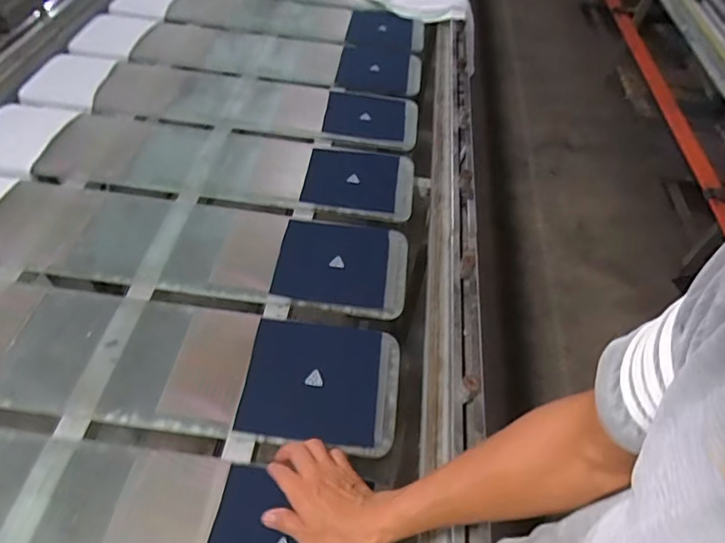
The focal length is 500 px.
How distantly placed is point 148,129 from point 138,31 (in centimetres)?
37.2

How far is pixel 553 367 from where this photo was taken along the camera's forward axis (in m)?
1.58

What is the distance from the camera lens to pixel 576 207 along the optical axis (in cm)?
200.4

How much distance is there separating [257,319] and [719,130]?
2187 millimetres

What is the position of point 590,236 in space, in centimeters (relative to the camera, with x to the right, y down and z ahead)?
(87.3, -13.6, 190.0)

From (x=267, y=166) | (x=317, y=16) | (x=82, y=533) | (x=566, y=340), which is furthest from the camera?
(x=566, y=340)

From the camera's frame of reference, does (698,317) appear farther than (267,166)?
No

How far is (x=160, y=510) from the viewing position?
0.60 m

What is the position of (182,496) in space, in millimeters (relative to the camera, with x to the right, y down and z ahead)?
(-221, 276, 608)

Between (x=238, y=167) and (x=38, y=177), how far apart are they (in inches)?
13.93

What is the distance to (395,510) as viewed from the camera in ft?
1.60

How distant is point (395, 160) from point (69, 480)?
77.4cm

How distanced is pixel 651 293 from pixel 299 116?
1331mm

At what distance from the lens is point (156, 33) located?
1202 millimetres

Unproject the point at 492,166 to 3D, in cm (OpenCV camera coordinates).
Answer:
(52.7, -42.5, 201.0)

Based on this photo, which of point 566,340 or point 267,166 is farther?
point 566,340

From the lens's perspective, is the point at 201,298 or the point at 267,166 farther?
the point at 267,166

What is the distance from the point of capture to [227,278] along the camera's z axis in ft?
2.59

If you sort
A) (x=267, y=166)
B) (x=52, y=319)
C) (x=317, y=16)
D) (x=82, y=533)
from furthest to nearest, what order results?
(x=317, y=16) > (x=267, y=166) > (x=52, y=319) > (x=82, y=533)

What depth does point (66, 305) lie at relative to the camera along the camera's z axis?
73.7 centimetres

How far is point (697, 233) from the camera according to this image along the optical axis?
180.9 centimetres

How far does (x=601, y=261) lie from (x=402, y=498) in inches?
62.55

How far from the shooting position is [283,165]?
97.0 cm
